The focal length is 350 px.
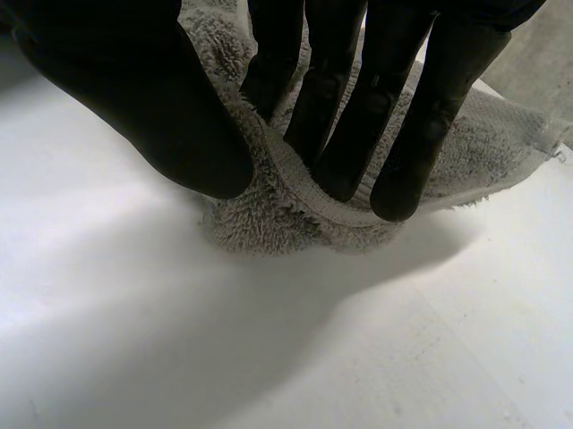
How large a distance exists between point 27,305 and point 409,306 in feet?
0.51

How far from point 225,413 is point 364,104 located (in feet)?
0.36

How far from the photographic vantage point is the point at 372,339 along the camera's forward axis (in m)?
0.15

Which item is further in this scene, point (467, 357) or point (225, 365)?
point (467, 357)

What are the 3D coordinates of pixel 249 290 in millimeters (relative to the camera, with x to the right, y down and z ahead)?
(-13, 31, 138)

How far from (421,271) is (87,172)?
0.559ft

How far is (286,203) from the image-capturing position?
13.7cm

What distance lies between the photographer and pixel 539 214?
1.020 feet

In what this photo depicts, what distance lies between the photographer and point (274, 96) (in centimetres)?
14.5

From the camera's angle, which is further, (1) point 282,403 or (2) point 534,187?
(2) point 534,187

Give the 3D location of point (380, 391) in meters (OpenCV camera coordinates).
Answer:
(0.037, 0.069, 0.133)

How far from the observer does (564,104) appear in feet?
1.78

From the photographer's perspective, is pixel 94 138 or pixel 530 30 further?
pixel 530 30

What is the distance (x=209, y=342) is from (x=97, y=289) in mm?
42

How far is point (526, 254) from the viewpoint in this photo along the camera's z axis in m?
0.25

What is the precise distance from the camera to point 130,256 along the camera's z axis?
0.423 feet

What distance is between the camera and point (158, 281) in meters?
0.13

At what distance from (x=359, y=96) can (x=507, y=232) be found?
20.8cm

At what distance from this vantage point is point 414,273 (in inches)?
7.41

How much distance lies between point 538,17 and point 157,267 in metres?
0.69

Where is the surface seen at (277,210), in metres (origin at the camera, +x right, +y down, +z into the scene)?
(-0.002, 0.000, 0.139)

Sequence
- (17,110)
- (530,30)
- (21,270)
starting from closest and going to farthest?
1. (21,270)
2. (17,110)
3. (530,30)

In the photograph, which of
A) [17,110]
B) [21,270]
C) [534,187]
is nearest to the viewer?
[21,270]
